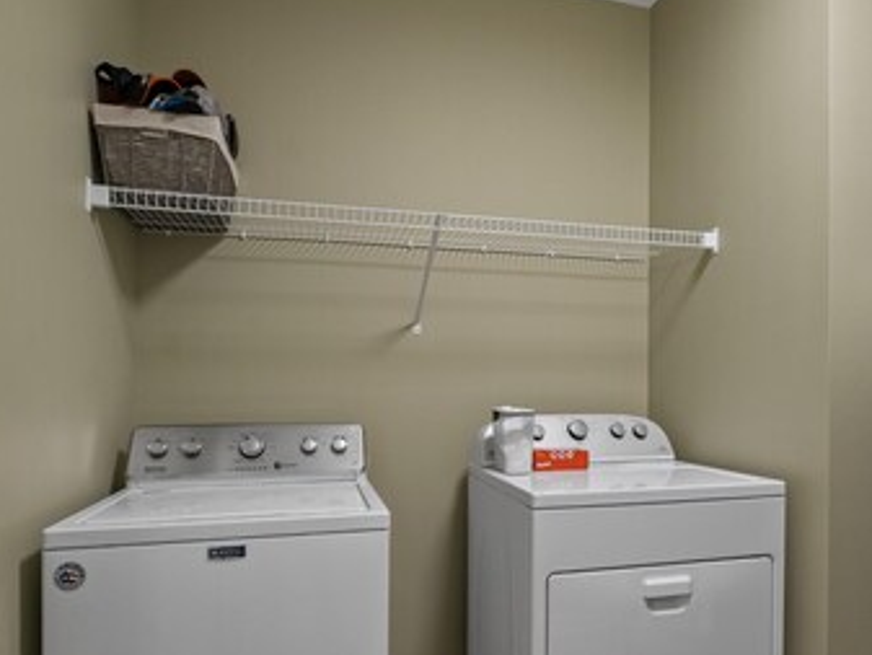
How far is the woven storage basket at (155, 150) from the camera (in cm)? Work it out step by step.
Edges: (97, 144), (233, 159)
True size ≈ 33.5 cm
Size in pixels = √((233 - 97)² + (159 - 144)²) = 137 px
Focal length ≈ 620 px
Distance from the camera = focal length × true size / size in pixels = 620 × 33.5 / 137 = 151.6 cm
